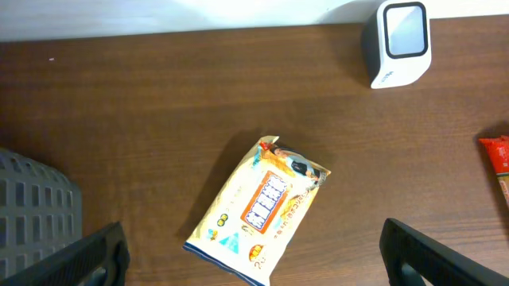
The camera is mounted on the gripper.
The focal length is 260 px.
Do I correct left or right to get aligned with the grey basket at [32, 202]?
Easy: left.
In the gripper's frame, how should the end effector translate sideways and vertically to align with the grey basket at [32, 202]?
Move 25.3 cm to the left and 11.4 cm down.
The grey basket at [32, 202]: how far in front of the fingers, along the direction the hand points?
15.8 cm more.
